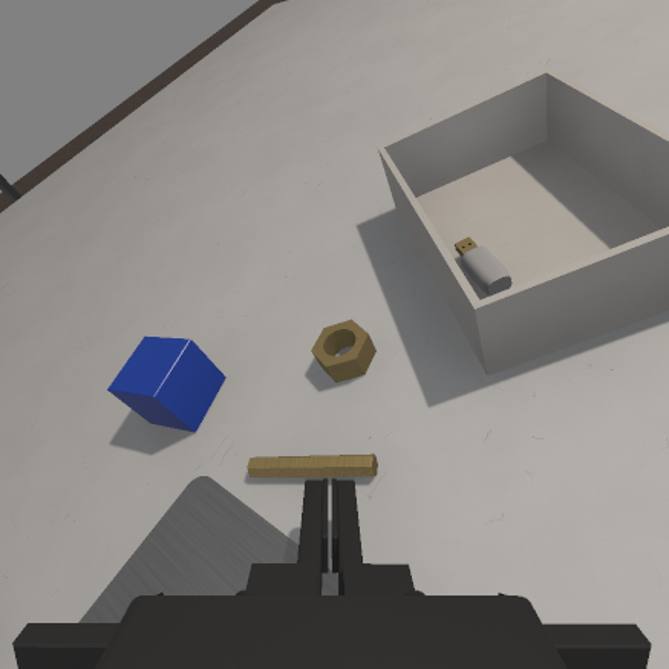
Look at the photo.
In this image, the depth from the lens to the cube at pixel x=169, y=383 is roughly 21.3cm.
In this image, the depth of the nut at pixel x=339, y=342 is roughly 22.7cm.
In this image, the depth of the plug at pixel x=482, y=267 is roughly 21.3cm.
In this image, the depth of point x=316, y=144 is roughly 40.2cm.
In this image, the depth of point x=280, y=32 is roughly 70.9cm.
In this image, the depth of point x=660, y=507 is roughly 14.0cm.
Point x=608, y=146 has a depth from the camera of 22.2cm.
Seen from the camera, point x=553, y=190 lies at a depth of 24.8cm.
